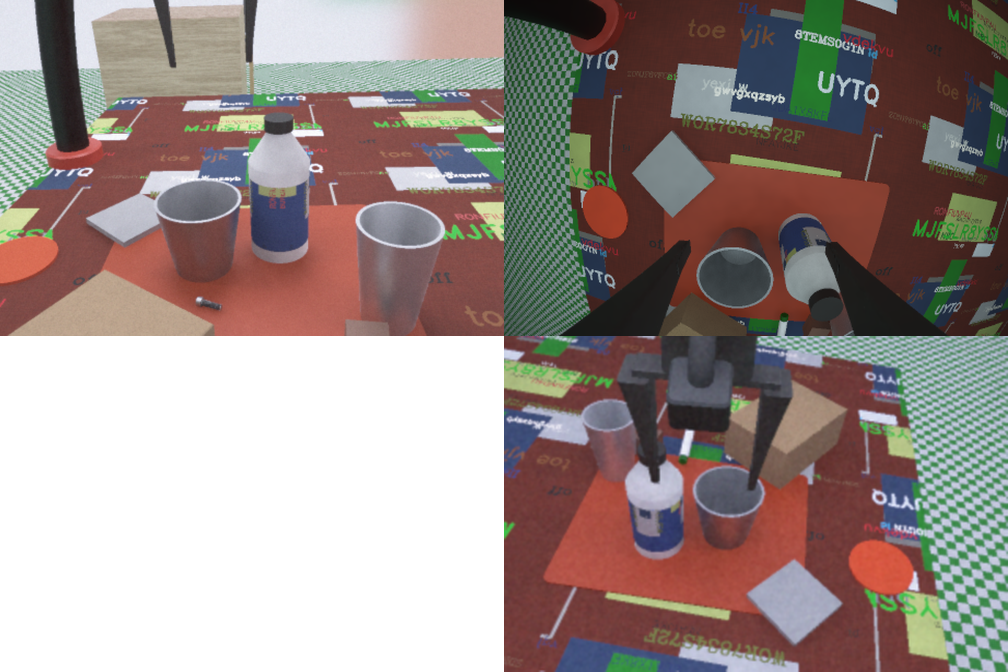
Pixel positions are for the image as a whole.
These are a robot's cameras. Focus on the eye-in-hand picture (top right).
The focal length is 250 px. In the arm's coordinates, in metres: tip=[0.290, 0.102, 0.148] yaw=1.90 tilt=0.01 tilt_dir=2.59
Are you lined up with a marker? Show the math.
Marker: at (781, 331)
Going straight down, the gripper lands at: (757, 174)
Error right in the picture ~ 0.041 m
Error up in the picture ~ -0.269 m
Picture right, in the arm's axes = (cos(yaw), sin(yaw)) = (cos(1.90), sin(1.90)) = (-0.323, 0.946)
Picture up, in the arm's axes = (-sin(yaw), cos(yaw)) = (-0.946, -0.323)
Move = error right * picture right + error up * picture up = 0.041 * (-0.323, 0.946) + (-0.269) * (-0.946, -0.323) = (0.241, 0.126) m
Goal = tip + move = (0.290, 0.102) + (0.241, 0.126) = (0.531, 0.228) m
Length of the move = sqrt(0.241**2 + 0.126**2) = 0.272 m
Lined up (within 0.02 m)? 0.272 >= 0.02, so no
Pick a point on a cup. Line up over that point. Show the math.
Cup: at (736, 270)
Going straight down, the gripper lands at: (757, 174)
Error right in the picture ~ -0.029 m
Error up in the picture ~ -0.136 m
Picture right, in the arm's axes = (cos(yaw), sin(yaw)) = (cos(1.90), sin(1.90)) = (-0.323, 0.946)
Picture up, in the arm's axes = (-sin(yaw), cos(yaw)) = (-0.946, -0.323)
Move = error right * picture right + error up * picture up = -0.029 * (-0.323, 0.946) + (-0.136) * (-0.946, -0.323) = (0.138, 0.016) m
Goal = tip + move = (0.290, 0.102) + (0.138, 0.016) = (0.428, 0.118) m
Length of the move = sqrt(0.138**2 + 0.016**2) = 0.139 m
Lined up before the move (within 0.02 m)? 0.139 >= 0.02, so no
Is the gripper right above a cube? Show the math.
Cube: at (816, 329)
Going straight down, the gripper lands at: (757, 174)
Error right in the picture ~ 0.096 m
Error up in the picture ~ -0.248 m
Picture right, in the arm's axes = (cos(yaw), sin(yaw)) = (cos(1.90), sin(1.90)) = (-0.323, 0.946)
Picture up, in the arm's axes = (-sin(yaw), cos(yaw)) = (-0.946, -0.323)
Move = error right * picture right + error up * picture up = 0.096 * (-0.323, 0.946) + (-0.248) * (-0.946, -0.323) = (0.204, 0.171) m
Goal = tip + move = (0.290, 0.102) + (0.204, 0.171) = (0.494, 0.273) m
Length of the move = sqrt(0.204**2 + 0.171**2) = 0.266 m
Lined up (within 0.02 m)? 0.266 >= 0.02, so no
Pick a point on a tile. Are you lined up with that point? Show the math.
Tile: at (673, 174)
Going straight down, the gripper lands at: (757, 174)
Error right in the picture ~ -0.112 m
Error up in the picture ~ 0.001 m
Picture right, in the arm's axes = (cos(yaw), sin(yaw)) = (cos(1.90), sin(1.90)) = (-0.323, 0.946)
Picture up, in the arm's axes = (-sin(yaw), cos(yaw)) = (-0.946, -0.323)
Move = error right * picture right + error up * picture up = -0.112 * (-0.323, 0.946) + 0.001 * (-0.946, -0.323) = (0.035, -0.106) m
Goal = tip + move = (0.290, 0.102) + (0.035, -0.106) = (0.325, -0.004) m
Length of the move = sqrt(0.035**2 + (-0.106)**2) = 0.112 m
Lined up (within 0.02 m)? 0.112 >= 0.02, so no
